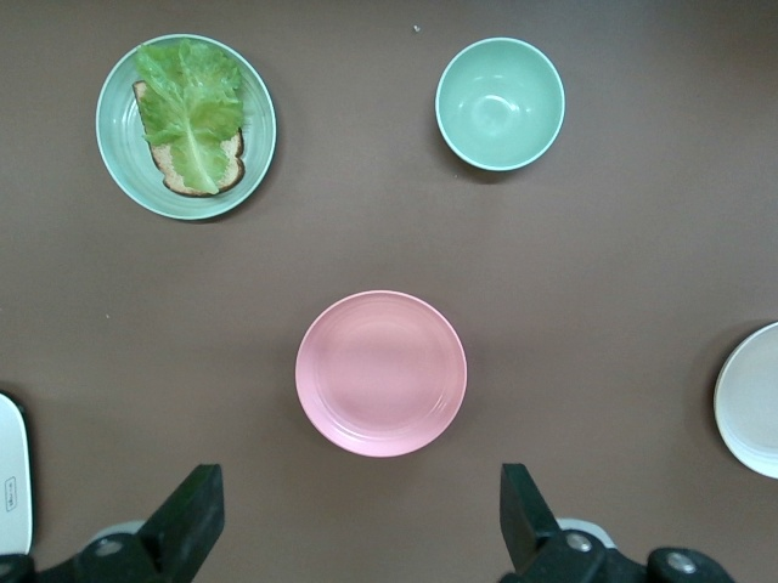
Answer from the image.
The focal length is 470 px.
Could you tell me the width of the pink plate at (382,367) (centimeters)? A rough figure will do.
approx. 20 cm
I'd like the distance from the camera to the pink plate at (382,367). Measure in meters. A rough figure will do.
approx. 0.56 m
